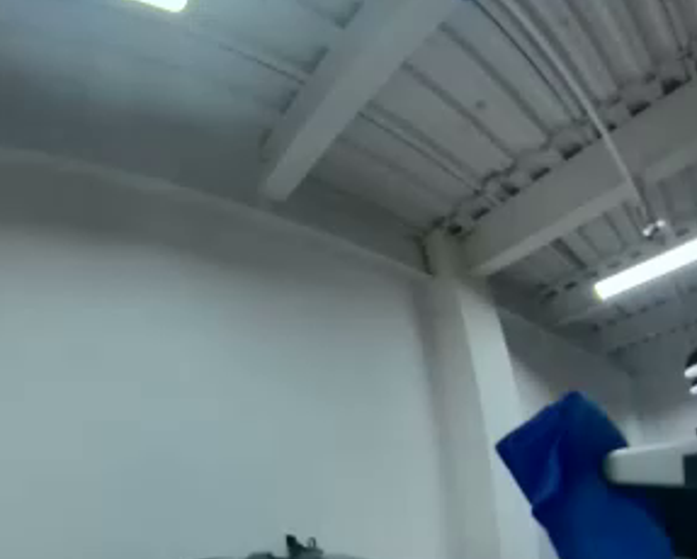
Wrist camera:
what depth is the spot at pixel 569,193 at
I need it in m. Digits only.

2.046

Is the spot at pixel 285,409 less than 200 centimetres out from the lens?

Yes

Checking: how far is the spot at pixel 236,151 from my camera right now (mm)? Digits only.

1618

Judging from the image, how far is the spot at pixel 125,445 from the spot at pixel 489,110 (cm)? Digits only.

208.5

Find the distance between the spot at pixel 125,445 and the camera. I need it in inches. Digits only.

32.4

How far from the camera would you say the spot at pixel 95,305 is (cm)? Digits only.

94.1

